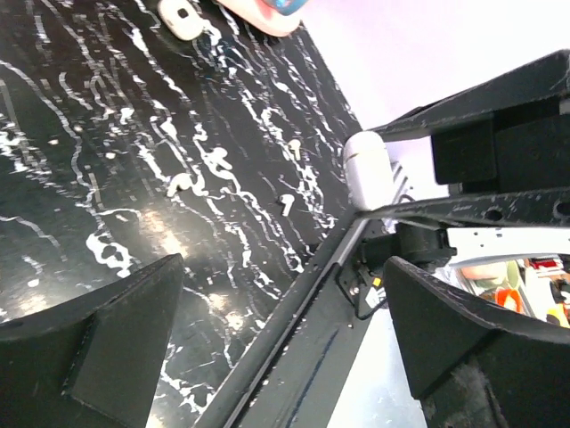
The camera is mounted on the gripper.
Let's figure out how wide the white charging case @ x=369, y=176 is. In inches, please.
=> Roughly 1.0 in.
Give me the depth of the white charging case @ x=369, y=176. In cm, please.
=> Roughly 18.9 cm.
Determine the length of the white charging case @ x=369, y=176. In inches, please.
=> Roughly 1.7 in.
